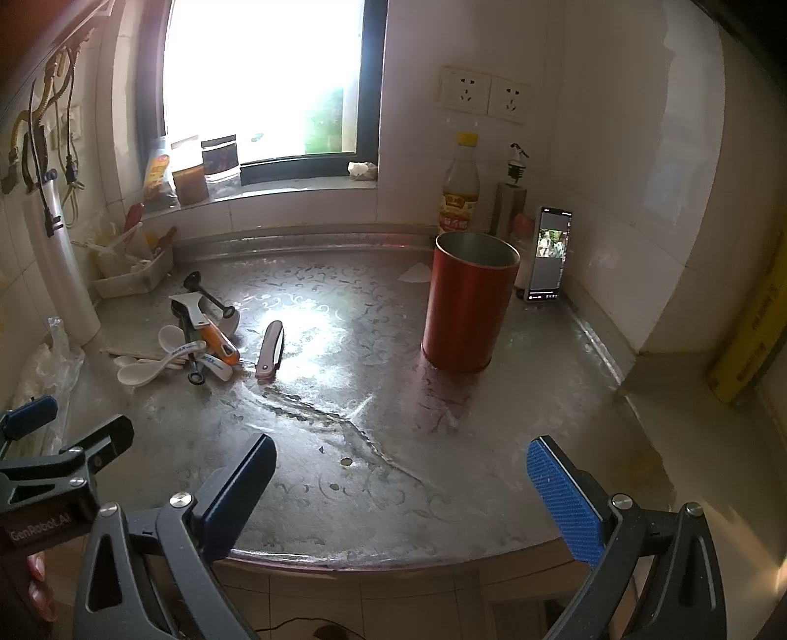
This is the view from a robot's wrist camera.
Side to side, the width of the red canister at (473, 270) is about 8 cm.
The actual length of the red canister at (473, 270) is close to 16 cm.
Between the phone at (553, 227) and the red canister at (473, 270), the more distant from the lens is the phone.
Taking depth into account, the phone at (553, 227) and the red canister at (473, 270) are 25 cm apart.
